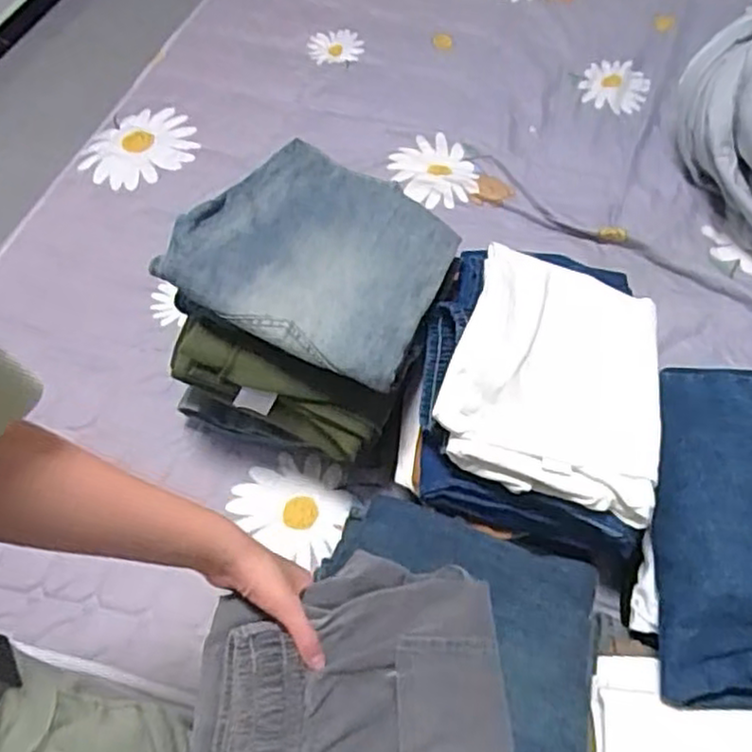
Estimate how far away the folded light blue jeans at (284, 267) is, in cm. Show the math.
Edges: (178, 218), (418, 329)
True size ≈ 28.8 cm
Size in pixels = √((418 - 178)² + (329 - 218)²) = 264 px
Focal length ≈ 690 px
Distance = focal length × true size / size in pixels = 690 × 28.8 / 264 = 75.3 cm
